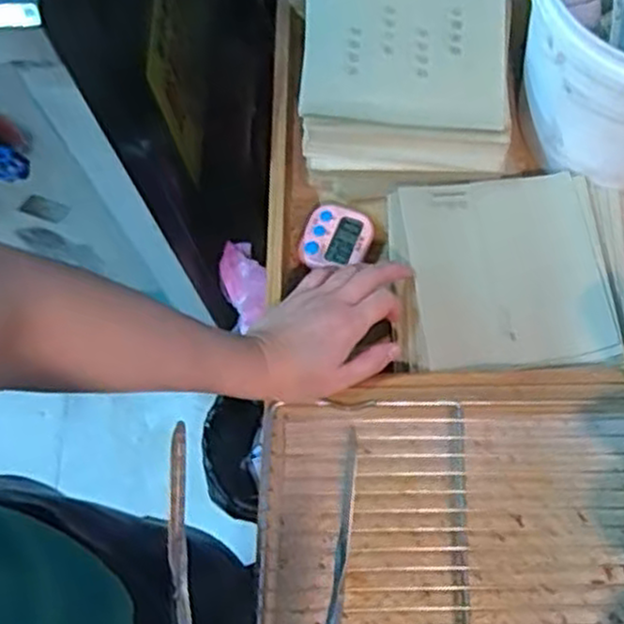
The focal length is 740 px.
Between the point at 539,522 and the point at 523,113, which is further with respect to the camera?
the point at 523,113

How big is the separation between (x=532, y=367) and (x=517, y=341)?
0.087 feet

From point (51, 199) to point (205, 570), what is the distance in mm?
513

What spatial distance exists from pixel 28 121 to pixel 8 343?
0.55m

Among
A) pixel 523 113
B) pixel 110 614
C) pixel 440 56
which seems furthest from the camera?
pixel 523 113

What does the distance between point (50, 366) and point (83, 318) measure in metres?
0.03

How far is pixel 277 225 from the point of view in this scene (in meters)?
0.66

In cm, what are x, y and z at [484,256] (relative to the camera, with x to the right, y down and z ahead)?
(15.3, -4.8, 64.7)

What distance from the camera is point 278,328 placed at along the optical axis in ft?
1.91

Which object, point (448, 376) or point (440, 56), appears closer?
point (448, 376)

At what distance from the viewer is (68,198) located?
0.96m

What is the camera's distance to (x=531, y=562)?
0.56m

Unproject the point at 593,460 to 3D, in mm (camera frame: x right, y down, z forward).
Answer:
(231, 121, 578)

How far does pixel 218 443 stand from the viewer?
1255mm

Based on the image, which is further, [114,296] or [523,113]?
[523,113]

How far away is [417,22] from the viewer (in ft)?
2.17

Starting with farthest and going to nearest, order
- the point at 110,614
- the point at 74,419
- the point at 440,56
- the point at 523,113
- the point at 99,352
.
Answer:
the point at 74,419
the point at 523,113
the point at 440,56
the point at 99,352
the point at 110,614

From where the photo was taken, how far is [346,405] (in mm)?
596

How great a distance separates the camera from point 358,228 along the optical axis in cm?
68.4

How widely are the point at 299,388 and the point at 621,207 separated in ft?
1.13

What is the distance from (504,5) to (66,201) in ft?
1.88

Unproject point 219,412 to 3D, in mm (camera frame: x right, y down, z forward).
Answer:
(-153, 172, 1270)

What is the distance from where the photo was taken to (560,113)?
2.057 feet
